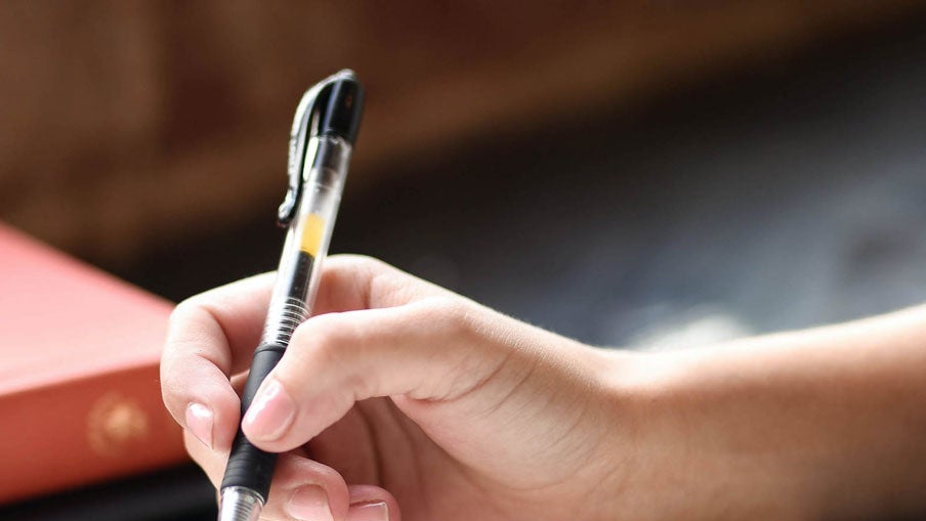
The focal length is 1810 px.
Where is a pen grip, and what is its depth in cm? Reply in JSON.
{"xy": [245, 451], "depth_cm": 45.2}
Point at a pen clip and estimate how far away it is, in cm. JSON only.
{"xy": [302, 141], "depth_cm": 51.3}
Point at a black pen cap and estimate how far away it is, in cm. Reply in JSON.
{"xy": [342, 107], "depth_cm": 51.4}
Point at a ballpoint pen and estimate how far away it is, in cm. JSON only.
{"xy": [295, 278], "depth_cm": 48.9}
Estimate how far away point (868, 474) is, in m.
0.52
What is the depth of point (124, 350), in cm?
56.0
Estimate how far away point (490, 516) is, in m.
0.51
